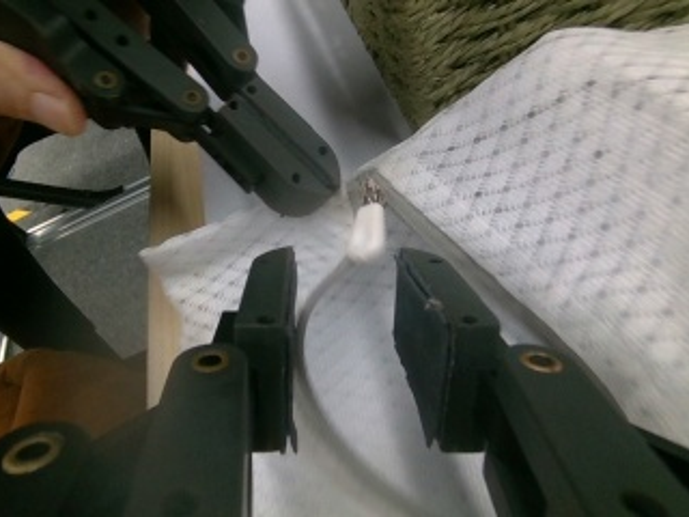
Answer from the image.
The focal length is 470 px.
Which one's further back, point (216, 365) or point (280, 259)?
Point (280, 259) is further.
Let me check the distance from point (57, 395) to point (216, 365). Measure in metres. No need to be exact.
They're about 0.27 m apart.
I'd like to know which is nearer the camera: point (57, 395) or point (517, 42).
Looks like point (517, 42).
Depth of point (48, 412) from the viewer (metres)? No need to be exact.
The depth is 0.26 m.
From where the camera is, is point (485, 156) the more distant one compared to point (433, 401)? True or false?
True.
Estimate the true distance between point (517, 42) and point (485, 156). Measure in metres. No need to be exact.
Estimated: 0.04 m.
Estimate the real-world distance between point (280, 259) and point (48, 412). Measure in metres. No need to be exact.
Roughly 0.25 m in a straight line.
